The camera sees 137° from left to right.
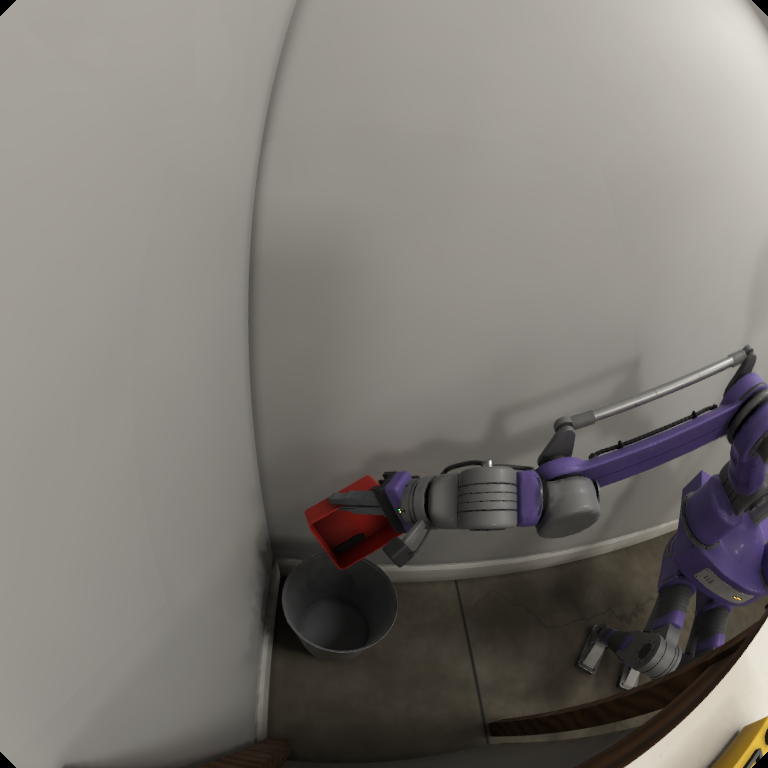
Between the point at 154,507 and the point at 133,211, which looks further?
the point at 154,507

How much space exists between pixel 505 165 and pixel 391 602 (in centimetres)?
81.0

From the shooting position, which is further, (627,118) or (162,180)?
(627,118)

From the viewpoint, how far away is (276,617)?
68.1 cm

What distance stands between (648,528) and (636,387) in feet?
3.29

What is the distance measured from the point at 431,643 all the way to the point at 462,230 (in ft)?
3.20

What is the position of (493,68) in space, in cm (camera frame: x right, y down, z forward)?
(14.0, -40.2, 24.9)

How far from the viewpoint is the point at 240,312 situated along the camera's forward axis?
377 millimetres

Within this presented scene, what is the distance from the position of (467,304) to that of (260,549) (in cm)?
63.1

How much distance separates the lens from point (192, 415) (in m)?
0.27

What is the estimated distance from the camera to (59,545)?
0.08 metres

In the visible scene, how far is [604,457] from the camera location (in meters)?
0.31

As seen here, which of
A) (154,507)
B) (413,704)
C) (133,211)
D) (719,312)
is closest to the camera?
(133,211)

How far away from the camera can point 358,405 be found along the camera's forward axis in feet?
1.66

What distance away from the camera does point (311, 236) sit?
366 millimetres

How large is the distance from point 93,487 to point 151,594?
0.12 m

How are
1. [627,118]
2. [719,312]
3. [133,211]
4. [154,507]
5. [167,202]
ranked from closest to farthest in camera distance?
1. [133,211]
2. [167,202]
3. [154,507]
4. [627,118]
5. [719,312]

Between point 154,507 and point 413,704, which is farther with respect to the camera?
point 413,704

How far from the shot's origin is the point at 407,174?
13.05 inches

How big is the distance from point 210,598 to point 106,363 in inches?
12.54

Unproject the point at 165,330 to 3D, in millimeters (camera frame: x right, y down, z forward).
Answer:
(-164, -40, 200)

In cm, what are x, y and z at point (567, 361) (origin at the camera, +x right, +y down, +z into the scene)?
(31.5, -3.9, 48.8)

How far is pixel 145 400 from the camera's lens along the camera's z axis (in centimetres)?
18.1
